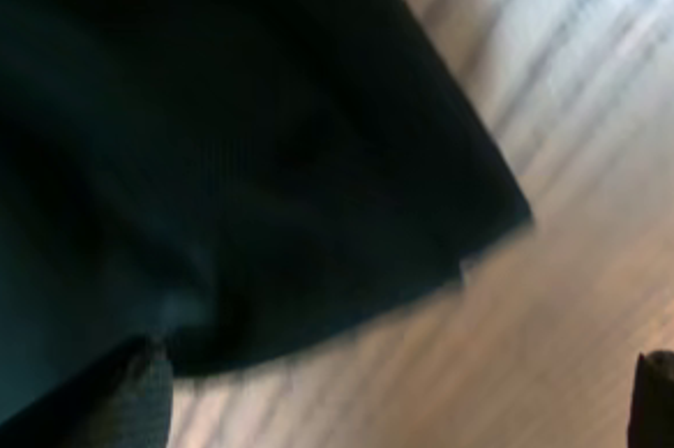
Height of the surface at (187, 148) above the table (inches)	0.0
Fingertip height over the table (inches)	1.3
